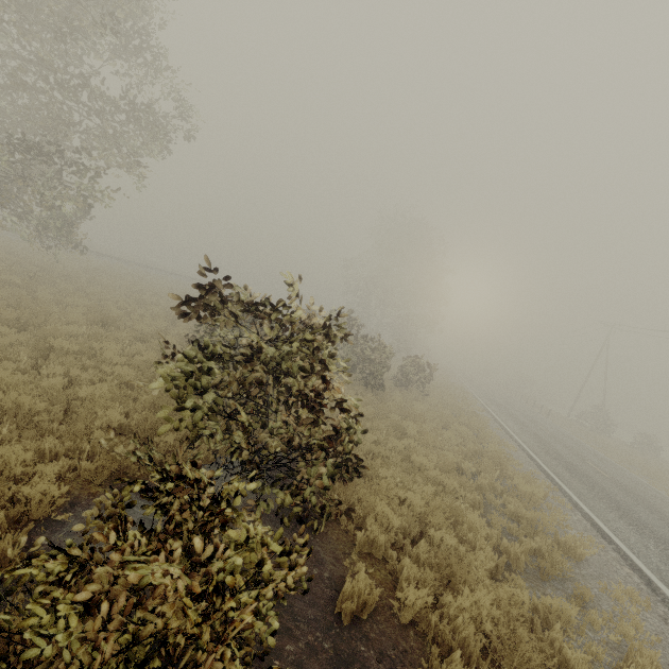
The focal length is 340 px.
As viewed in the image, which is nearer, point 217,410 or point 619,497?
point 217,410

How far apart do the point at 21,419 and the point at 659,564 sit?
14119 millimetres

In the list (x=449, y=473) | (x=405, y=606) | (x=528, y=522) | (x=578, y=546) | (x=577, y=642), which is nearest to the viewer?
(x=405, y=606)

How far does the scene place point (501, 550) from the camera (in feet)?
22.2

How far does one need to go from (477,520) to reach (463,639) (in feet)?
9.64

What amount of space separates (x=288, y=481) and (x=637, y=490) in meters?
17.1

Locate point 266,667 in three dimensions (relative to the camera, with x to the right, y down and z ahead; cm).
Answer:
(-70, 343, 350)

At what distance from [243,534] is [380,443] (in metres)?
8.81

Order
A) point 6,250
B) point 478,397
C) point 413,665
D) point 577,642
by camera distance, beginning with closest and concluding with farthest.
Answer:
point 413,665
point 577,642
point 6,250
point 478,397

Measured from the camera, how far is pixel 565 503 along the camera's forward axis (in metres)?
10.8

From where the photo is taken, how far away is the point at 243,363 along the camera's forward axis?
4.71 meters

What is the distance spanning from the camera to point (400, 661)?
4.04 m

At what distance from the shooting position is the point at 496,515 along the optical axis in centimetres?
774

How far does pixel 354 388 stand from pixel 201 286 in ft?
40.6

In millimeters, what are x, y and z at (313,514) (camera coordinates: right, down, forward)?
(-374, 3309, 6239)

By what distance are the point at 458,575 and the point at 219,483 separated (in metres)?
4.22

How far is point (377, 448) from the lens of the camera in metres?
9.22

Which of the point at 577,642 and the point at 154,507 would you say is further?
the point at 577,642

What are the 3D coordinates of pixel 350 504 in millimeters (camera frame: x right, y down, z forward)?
(340, 3437, 6838)

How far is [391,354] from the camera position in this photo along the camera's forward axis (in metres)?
17.3

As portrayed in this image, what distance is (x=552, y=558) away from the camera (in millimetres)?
6572

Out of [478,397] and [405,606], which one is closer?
[405,606]
